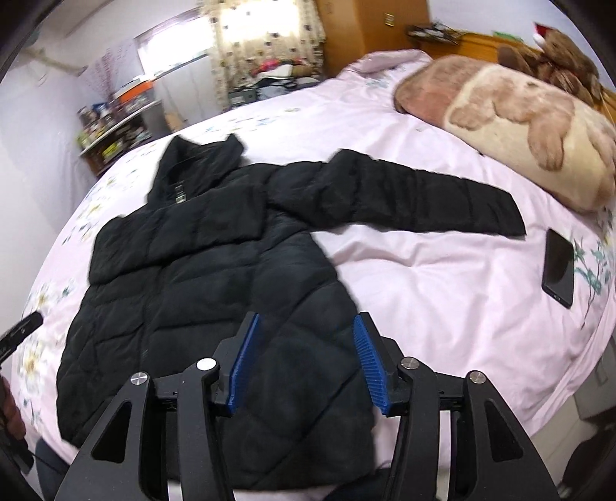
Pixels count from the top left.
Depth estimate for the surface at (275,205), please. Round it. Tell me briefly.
Close to 36 centimeters.

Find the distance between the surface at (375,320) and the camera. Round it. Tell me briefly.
Estimated at 24 centimeters.

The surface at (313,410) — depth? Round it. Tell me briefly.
About 16 centimeters.

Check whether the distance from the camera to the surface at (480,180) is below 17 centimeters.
no

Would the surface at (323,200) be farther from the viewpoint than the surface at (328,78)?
no

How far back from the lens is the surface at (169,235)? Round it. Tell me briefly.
Its depth is about 34 centimeters.

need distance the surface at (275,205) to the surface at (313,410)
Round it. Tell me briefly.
Roughly 29 centimeters.

